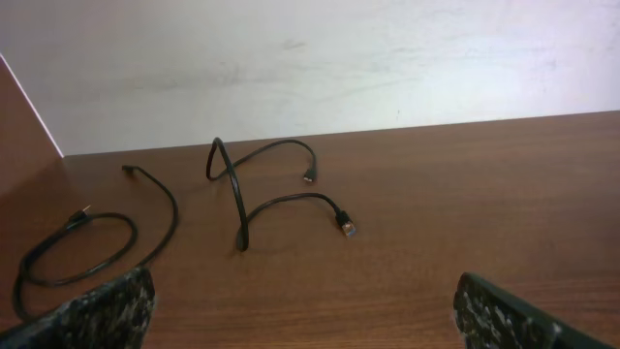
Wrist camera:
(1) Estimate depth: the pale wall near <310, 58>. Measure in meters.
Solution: 0.556
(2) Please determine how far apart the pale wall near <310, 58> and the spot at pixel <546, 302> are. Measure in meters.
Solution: 0.474
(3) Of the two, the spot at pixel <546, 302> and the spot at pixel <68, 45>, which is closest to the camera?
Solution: spot at pixel <546, 302>
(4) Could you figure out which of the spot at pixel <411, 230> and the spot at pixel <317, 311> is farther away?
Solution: spot at pixel <411, 230>
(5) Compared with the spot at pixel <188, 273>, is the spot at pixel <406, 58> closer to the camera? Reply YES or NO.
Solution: NO
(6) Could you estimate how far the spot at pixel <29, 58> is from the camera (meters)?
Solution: 0.565
